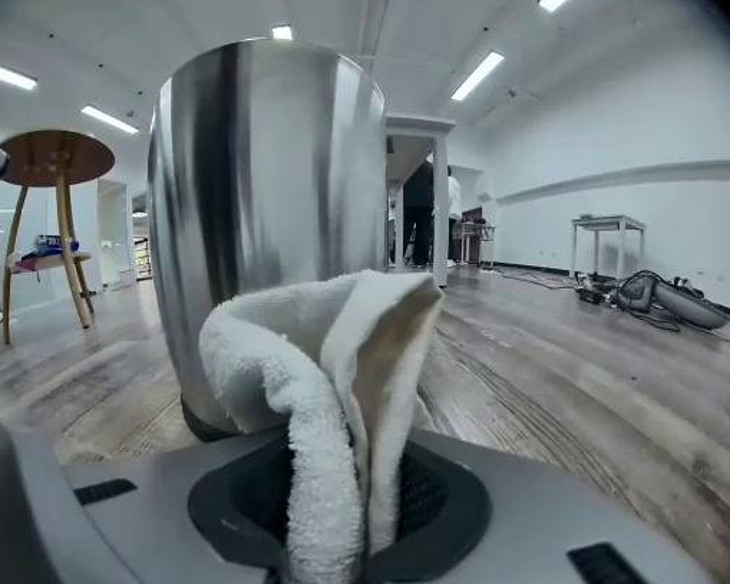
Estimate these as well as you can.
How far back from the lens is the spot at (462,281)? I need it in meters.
Roughly 1.297m
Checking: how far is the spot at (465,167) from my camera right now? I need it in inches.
Roughly 169.6in
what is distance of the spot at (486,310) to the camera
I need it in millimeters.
Roughly 568mm
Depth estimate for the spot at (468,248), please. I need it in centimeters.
Roughly 508.5cm
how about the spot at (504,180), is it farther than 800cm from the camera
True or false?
False
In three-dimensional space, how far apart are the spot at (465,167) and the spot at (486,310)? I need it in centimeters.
Roughly 503.2cm
